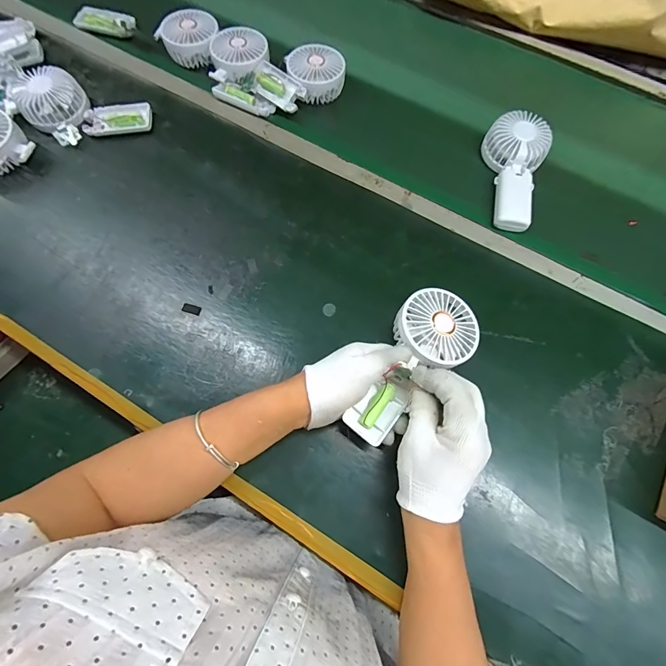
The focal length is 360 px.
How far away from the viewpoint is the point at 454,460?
29.0 cm

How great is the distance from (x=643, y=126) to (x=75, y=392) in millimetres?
1486

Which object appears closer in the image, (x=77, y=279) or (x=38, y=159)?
(x=77, y=279)

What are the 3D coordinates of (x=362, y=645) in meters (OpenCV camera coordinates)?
(0.023, 0.248, 0.284)

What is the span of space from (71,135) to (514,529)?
752 millimetres

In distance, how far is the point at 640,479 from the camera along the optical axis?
14.72 inches

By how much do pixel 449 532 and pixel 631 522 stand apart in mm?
214

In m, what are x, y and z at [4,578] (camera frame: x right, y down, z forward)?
(-0.171, 0.127, 0.186)

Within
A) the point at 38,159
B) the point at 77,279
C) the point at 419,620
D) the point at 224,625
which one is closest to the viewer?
the point at 224,625

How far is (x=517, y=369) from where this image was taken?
0.41 metres

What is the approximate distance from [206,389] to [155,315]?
0.381 feet

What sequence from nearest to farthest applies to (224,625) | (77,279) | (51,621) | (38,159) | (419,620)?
(51,621) < (224,625) < (419,620) < (77,279) < (38,159)

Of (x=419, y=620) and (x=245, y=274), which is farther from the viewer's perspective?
(x=245, y=274)

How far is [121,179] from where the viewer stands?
0.50 metres

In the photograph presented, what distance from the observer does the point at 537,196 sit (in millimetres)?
600

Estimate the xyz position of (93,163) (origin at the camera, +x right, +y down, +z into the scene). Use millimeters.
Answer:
(-348, -247, 521)

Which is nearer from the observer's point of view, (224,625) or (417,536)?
(224,625)

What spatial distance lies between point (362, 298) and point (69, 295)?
1.190 ft

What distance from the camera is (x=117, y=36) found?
0.60 metres

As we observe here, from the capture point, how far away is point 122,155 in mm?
522

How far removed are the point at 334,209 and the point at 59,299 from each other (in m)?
0.36

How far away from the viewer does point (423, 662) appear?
0.964ft

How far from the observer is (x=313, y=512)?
37.4cm
